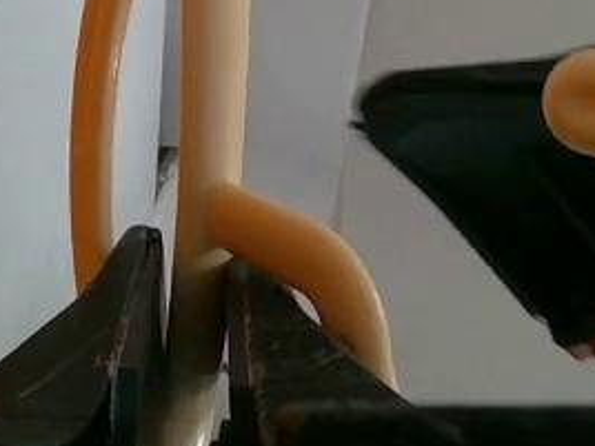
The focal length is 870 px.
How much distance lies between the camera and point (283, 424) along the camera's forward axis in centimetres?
3.5

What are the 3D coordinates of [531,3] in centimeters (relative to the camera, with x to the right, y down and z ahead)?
(17.3, -16.3, 64.5)

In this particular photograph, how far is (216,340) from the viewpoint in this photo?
125mm

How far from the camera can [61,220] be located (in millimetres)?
336

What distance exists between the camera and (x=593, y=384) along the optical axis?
77.5 centimetres

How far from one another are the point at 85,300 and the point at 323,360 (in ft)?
0.111

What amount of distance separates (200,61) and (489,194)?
0.110 meters

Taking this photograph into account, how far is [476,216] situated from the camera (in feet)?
0.699

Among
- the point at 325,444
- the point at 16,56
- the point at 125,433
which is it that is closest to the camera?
the point at 325,444

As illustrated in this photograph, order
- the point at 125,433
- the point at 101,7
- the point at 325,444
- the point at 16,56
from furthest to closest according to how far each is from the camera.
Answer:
the point at 16,56 > the point at 101,7 > the point at 125,433 > the point at 325,444

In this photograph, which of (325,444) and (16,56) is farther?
(16,56)

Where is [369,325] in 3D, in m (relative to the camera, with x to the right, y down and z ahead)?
(0.009, 0.012, 0.110)

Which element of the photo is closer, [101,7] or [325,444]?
[325,444]

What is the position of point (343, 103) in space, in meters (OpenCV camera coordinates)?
(0.034, -0.091, 0.658)

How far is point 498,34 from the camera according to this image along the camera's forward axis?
653mm

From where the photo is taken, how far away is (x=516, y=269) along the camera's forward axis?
0.721ft

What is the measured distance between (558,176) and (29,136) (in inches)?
6.54

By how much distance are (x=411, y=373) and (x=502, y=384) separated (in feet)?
0.257

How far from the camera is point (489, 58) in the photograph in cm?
66.0

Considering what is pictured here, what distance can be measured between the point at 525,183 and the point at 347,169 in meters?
0.489

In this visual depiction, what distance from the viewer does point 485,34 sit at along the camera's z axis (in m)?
0.653

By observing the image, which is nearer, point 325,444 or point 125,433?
point 325,444

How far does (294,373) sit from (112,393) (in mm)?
18
